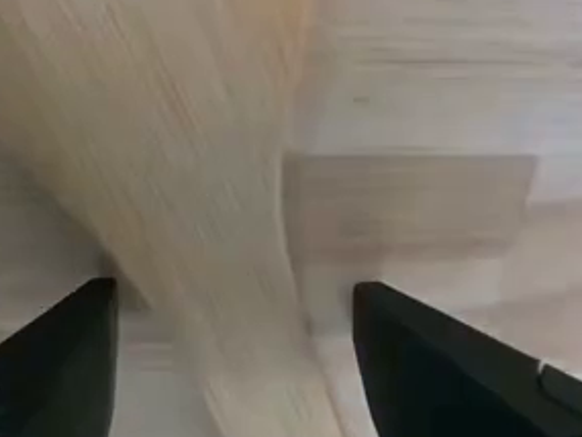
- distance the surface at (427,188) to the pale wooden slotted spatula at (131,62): 0.05 meters
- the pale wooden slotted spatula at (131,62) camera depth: 0.08 meters
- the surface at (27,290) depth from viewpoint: 0.10 meters
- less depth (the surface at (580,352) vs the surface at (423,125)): the surface at (423,125)
